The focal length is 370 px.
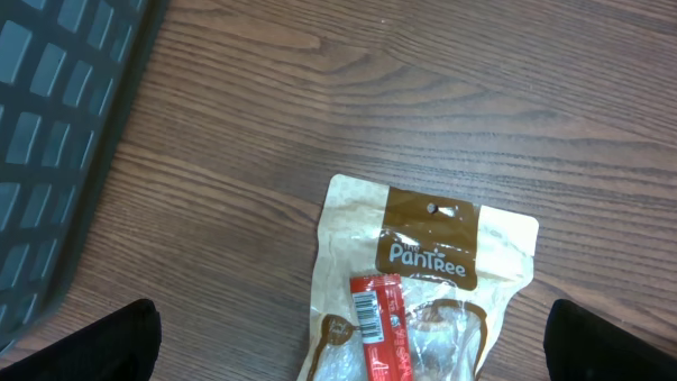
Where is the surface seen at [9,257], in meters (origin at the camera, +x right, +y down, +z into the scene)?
(-0.179, 0.037, 0.200)

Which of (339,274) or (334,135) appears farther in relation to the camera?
(334,135)

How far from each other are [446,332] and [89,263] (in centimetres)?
26.8

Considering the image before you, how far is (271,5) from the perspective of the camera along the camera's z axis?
0.926 ft

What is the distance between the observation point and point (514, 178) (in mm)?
270

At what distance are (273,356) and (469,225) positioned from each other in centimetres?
17.5

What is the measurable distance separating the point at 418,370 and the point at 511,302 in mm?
87

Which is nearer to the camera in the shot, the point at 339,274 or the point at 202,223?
the point at 339,274

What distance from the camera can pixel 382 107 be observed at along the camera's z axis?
27.6 centimetres

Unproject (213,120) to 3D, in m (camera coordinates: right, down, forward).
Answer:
(-0.095, -0.053, 0.280)

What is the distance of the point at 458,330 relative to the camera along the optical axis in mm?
244

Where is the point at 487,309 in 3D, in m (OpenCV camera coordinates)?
(0.102, 0.081, 0.245)

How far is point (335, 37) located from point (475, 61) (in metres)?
0.109

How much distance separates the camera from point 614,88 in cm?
26.9

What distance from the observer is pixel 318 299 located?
0.858 feet

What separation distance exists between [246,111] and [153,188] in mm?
92

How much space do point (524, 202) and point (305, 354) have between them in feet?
0.652

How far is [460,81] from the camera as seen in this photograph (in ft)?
0.900

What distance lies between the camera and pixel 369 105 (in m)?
0.276

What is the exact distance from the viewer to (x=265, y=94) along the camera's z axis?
0.279 meters
